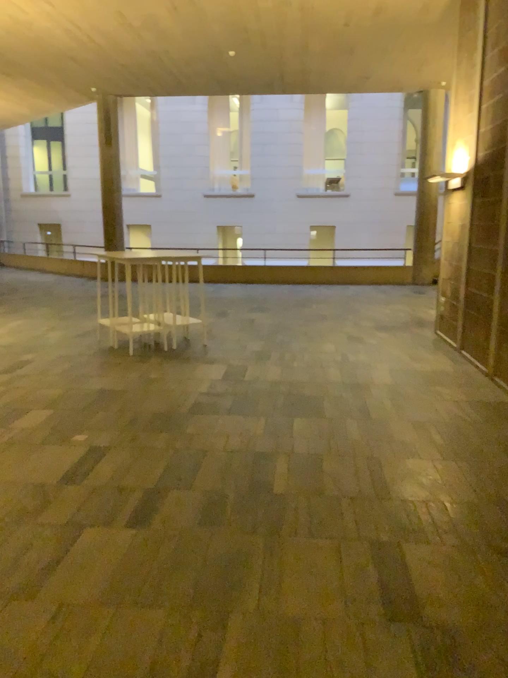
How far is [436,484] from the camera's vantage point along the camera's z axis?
3451mm

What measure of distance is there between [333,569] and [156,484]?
1.27 m

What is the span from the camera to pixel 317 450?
12.9 feet

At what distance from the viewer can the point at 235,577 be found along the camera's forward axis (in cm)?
254

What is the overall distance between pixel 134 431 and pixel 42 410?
3.11 feet

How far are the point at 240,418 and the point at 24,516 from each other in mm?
1921

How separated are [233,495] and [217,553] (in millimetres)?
588

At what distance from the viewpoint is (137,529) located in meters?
2.93

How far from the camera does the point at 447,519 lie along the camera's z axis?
10.0 ft

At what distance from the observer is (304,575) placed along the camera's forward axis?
2.56m

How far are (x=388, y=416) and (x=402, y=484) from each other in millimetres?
1237

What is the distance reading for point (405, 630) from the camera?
7.27ft

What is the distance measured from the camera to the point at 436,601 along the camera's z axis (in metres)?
2.39

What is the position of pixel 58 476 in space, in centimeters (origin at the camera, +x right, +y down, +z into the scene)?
(-121, 90, 352)

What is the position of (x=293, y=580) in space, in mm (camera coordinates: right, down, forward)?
(182, 1107, 2525)

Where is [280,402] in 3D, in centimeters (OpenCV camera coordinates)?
(24, 62, 497)

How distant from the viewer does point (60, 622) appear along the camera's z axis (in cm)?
225
